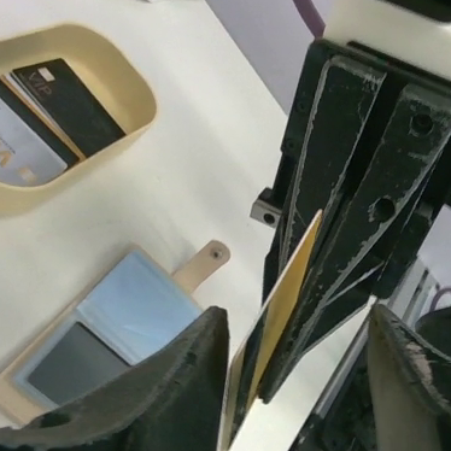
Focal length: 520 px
The actual length of the dark card at (48, 80) is close to 8 centimetres.
The distance between the camera and the credit card at (262, 351) comes out to 18 centimetres.
The scene depth at the dark card at (48, 80) is 41 centimetres.
